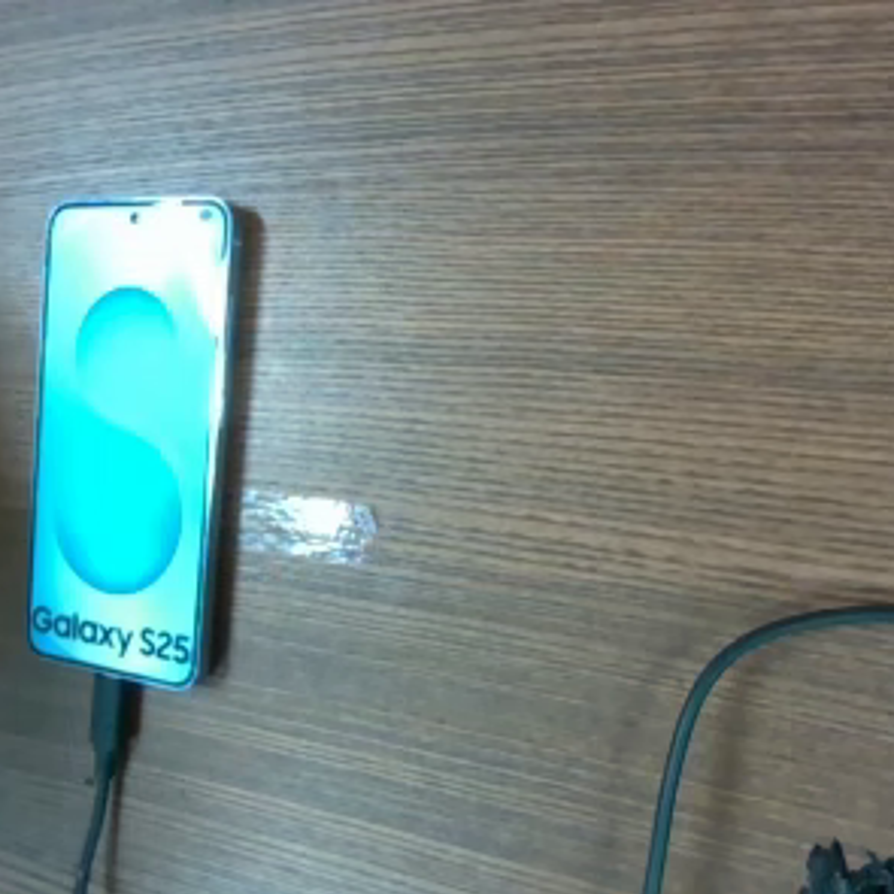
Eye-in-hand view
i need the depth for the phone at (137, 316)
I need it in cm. 29.8
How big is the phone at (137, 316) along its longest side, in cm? 14.4
